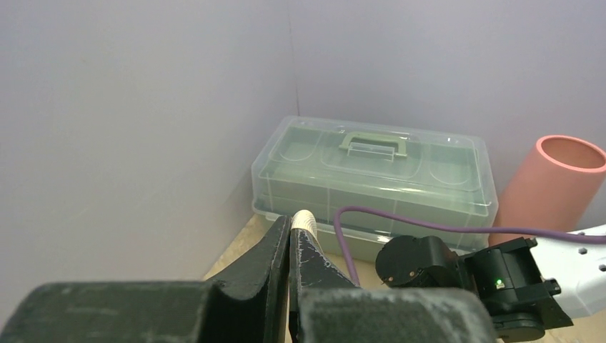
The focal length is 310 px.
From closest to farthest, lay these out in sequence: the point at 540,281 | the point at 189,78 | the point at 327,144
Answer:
the point at 540,281 → the point at 189,78 → the point at 327,144

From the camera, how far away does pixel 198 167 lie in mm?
540

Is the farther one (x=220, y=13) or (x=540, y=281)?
(x=220, y=13)

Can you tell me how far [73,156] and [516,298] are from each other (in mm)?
489

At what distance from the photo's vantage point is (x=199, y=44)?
1.559 feet

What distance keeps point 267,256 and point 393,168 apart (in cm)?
45.6

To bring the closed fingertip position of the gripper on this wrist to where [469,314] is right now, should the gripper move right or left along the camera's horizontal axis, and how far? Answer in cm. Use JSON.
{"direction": "right", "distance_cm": 2.4}

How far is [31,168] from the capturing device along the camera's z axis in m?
0.318

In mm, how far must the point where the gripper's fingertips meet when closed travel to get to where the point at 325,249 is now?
496

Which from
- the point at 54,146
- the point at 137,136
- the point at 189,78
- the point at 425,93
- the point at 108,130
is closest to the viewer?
the point at 54,146

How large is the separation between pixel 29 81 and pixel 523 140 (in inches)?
30.25

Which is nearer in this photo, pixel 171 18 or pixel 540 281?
pixel 540 281

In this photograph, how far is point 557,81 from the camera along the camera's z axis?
526 mm

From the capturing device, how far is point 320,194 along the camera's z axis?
20.90 inches

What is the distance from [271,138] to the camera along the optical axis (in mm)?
612

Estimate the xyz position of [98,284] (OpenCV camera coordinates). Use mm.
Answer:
(-23, 12, 33)

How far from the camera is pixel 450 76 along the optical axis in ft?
1.965

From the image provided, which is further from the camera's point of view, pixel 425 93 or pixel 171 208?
pixel 425 93

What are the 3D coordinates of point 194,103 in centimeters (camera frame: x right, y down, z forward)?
(-18.3, -11.2, 49.6)

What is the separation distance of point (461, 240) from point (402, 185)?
5.28 inches

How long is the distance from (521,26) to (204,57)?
52.0cm

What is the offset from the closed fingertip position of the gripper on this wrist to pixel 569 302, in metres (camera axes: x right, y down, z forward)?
(0.237, 0.089, 0.119)

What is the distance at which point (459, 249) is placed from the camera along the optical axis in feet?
1.653

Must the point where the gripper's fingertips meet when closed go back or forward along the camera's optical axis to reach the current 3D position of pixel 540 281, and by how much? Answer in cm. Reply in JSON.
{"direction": "forward", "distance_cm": 13.9}

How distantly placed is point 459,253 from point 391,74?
0.376 metres

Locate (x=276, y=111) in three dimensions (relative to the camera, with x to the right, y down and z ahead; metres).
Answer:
(-0.072, -0.142, 0.723)

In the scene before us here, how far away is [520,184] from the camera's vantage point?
470 millimetres
